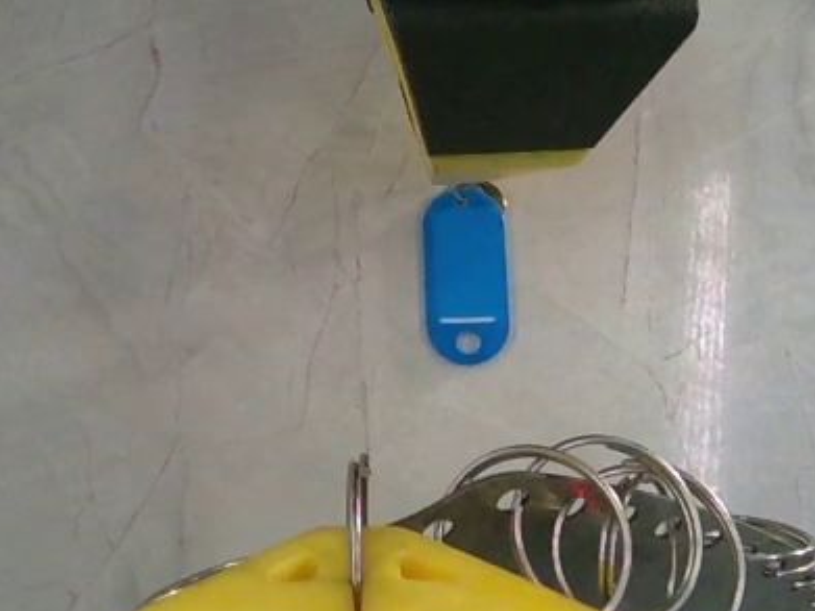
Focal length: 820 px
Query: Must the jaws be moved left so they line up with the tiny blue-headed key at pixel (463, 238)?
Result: No.
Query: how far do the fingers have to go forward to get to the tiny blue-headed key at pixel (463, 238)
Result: 0.135 m.
